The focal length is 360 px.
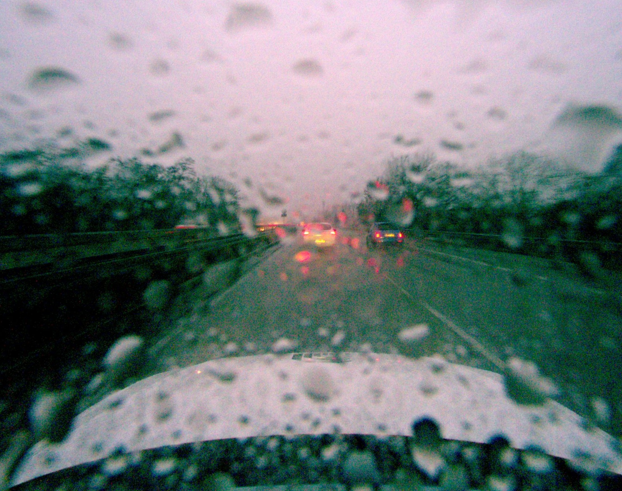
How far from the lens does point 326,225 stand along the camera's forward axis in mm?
17338

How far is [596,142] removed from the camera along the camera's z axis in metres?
16.1

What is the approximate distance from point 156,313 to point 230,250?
37.2 feet

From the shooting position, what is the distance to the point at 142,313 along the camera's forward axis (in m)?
6.23

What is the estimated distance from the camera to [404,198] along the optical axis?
17627 millimetres

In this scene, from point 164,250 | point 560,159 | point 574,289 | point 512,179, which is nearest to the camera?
point 574,289

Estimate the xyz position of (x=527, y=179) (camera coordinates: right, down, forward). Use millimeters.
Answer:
(15803, -4820, 25460)

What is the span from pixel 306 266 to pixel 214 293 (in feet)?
31.1

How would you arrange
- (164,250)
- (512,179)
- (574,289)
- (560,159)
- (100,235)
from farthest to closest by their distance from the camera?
(512,179), (560,159), (164,250), (574,289), (100,235)

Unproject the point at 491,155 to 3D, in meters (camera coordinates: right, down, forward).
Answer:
(13.73, -6.80, 26.46)

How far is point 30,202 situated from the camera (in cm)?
2772

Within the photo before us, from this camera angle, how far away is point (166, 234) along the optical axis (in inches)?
373

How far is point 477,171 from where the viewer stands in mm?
27190

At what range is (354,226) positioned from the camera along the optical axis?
59.6ft

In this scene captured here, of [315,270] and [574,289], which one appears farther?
[315,270]

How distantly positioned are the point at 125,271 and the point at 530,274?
1013 centimetres

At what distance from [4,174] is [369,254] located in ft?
84.8

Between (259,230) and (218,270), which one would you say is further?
(259,230)

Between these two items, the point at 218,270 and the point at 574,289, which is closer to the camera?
the point at 574,289

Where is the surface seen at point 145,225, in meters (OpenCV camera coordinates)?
(-20.30, -2.52, 44.13)

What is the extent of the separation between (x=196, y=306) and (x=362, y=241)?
1242cm

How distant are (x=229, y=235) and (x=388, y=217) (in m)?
7.97

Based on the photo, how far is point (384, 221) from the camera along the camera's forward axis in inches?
710
